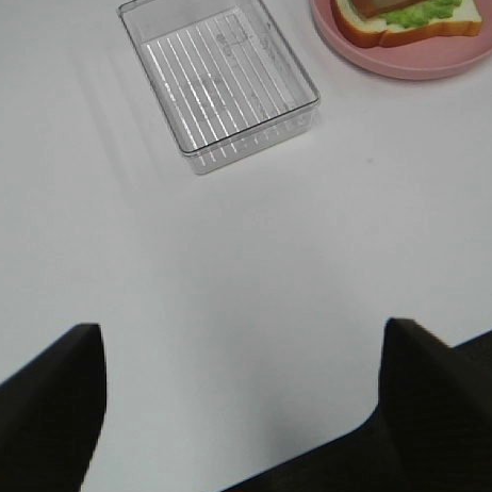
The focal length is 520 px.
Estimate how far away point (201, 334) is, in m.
0.434
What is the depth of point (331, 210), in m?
0.469
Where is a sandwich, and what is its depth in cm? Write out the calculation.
Position in the image: (374, 16)
Edge pixels: (334, 17), (481, 17)
Apparent size = 481 - 334 = 147 px
Real size: about 13.9 cm
Depth = focal length * real size / apparent size = 520 * 13.9 / 147 = 49.2 cm
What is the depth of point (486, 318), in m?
0.422
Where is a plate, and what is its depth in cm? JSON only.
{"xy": [438, 56], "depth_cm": 51.7}
